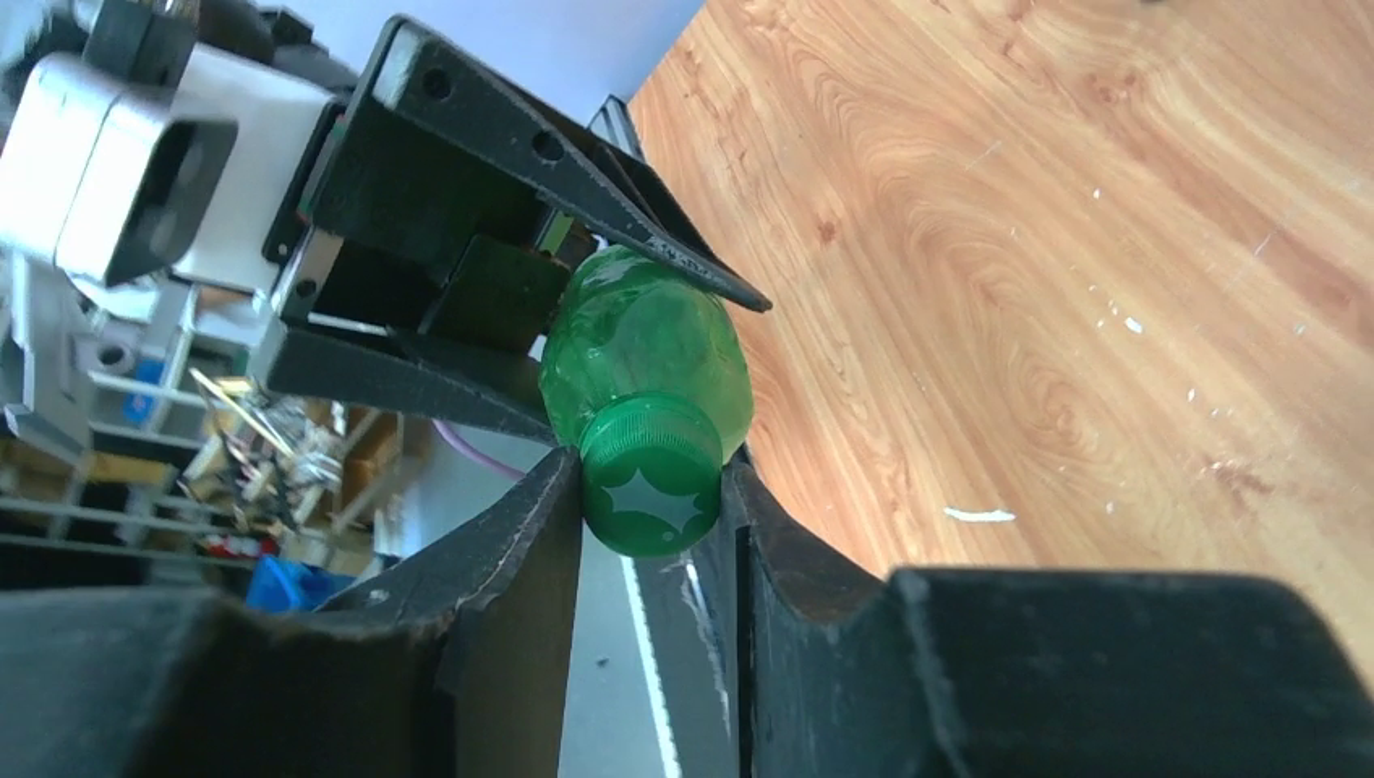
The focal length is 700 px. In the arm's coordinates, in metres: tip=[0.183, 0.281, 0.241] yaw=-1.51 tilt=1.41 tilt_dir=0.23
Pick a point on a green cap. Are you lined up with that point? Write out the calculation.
Green cap: pixel (650, 438)
Going straight down, the gripper lands at: (652, 469)
Gap right in the image ≈ 0.012 m
Gap up in the image ≈ 0.000 m
Image right, in the arm's axes = (cos(yaw), sin(yaw)) = (cos(-1.51), sin(-1.51)) = (0.061, -0.998)
Image up, in the arm's axes = (-sin(yaw), cos(yaw)) = (0.998, 0.061)
Move = gap right × image right + gap up × image up = 0.012 × (0.061, -0.998) + 0.000 × (0.998, 0.061) = (0.001, -0.012) m
New position = tip + move = (0.183, 0.281) + (0.001, -0.012) = (0.184, 0.269) m
Distance to move = √(0.001² + (-0.012)²) = 0.012 m
Lined up (within 0.02 m)? 0.012 < 0.02, so yes
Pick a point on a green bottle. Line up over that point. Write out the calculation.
Green bottle: pixel (645, 389)
Going straight down, the gripper lands at: (652, 469)
Gap right in the image ≈ -0.002 m
Gap up in the image ≈ 0.019 m
Image right, in the arm's axes = (cos(yaw), sin(yaw)) = (cos(-1.51), sin(-1.51)) = (0.061, -0.998)
Image up, in the arm's axes = (-sin(yaw), cos(yaw)) = (0.998, 0.061)
Move = gap right × image right + gap up × image up = -0.002 × (0.061, -0.998) + 0.019 × (0.998, 0.061) = (0.019, 0.003) m
New position = tip + move = (0.183, 0.281) + (0.019, 0.003) = (0.202, 0.284) m
Distance to move = √(0.019² + 0.003²) = 0.019 m
Lined up before the move (within 0.02 m)? 0.019 < 0.02, so yes
